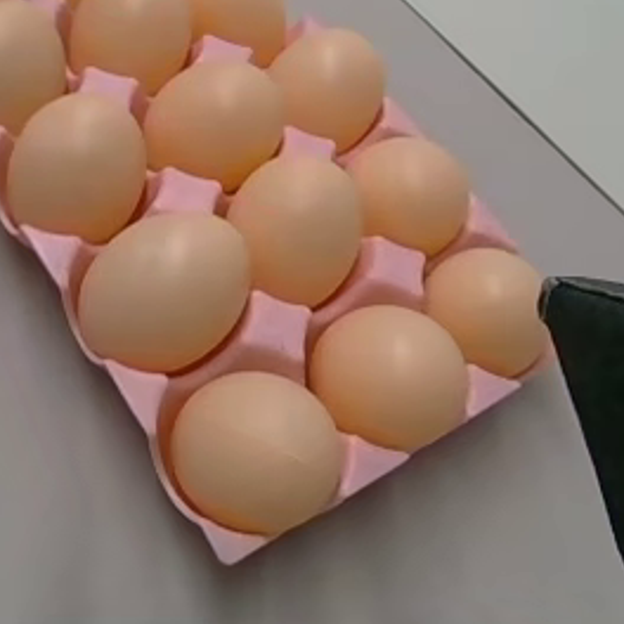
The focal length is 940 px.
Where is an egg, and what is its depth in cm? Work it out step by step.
Pixel: (164, 291)
Opposite edges: (79, 293), (247, 293)
Size in pixels = 247 - 79 = 168 px
Real size: about 4.3 cm
Distance = focal length * real size / size in pixels = 940 * 4.3 / 168 = 24.1 cm
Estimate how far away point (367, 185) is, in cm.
27.9
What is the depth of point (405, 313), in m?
0.247
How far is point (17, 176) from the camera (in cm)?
25.9
